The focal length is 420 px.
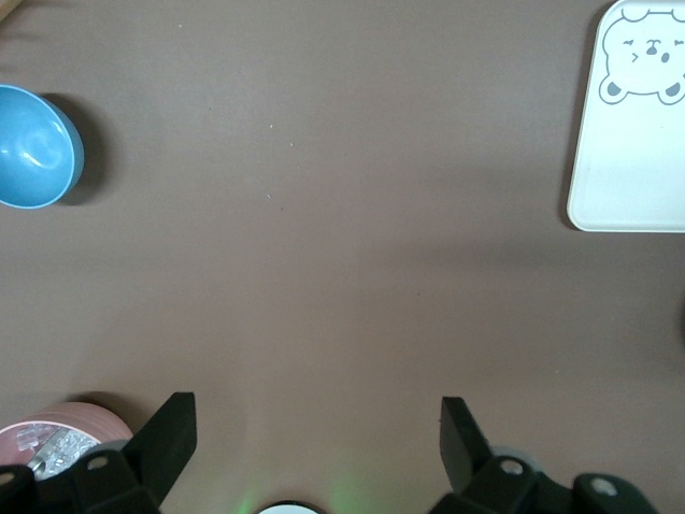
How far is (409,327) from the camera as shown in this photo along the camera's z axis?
1.917ft

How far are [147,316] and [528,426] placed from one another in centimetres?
58.6

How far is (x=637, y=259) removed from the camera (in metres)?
0.55

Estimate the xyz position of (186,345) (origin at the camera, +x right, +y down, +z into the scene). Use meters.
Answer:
(-0.224, 0.127, 0.596)

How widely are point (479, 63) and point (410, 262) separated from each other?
0.836 feet

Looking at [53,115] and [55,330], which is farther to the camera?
[55,330]

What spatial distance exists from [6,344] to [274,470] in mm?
437

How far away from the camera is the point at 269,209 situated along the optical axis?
0.54 metres

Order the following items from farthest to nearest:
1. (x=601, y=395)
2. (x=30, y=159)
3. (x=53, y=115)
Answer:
1. (x=601, y=395)
2. (x=30, y=159)
3. (x=53, y=115)

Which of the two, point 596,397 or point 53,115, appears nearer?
point 53,115

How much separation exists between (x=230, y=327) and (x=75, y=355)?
23.6 cm

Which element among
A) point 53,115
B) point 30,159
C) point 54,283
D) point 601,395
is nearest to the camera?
point 53,115

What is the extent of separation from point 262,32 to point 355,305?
357 mm

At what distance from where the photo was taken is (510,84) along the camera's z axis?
0.49 metres

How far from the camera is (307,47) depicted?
0.49 m

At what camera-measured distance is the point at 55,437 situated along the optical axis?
577mm

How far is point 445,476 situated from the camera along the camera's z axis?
2.152ft

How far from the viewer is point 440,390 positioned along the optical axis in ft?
2.01

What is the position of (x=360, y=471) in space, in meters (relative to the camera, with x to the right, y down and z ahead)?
(0.029, 0.341, 0.654)

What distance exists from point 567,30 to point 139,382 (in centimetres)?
73.0

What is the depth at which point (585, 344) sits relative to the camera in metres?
0.59

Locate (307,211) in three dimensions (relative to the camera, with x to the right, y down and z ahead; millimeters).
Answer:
(-46, -59, 540)

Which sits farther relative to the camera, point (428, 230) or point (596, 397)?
point (596, 397)
